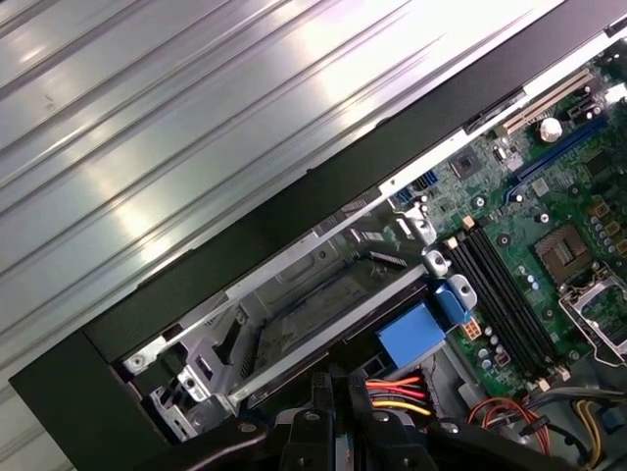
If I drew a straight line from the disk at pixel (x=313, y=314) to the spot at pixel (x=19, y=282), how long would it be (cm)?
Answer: 25.4 cm.
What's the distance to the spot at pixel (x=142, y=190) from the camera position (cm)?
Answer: 32.2 cm.
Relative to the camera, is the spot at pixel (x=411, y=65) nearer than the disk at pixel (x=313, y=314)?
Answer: Nope.
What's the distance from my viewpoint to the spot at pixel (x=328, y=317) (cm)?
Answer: 22.2 cm.
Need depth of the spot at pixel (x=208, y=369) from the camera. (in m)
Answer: 0.184 m.
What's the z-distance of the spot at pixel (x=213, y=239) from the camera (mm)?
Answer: 153 mm.
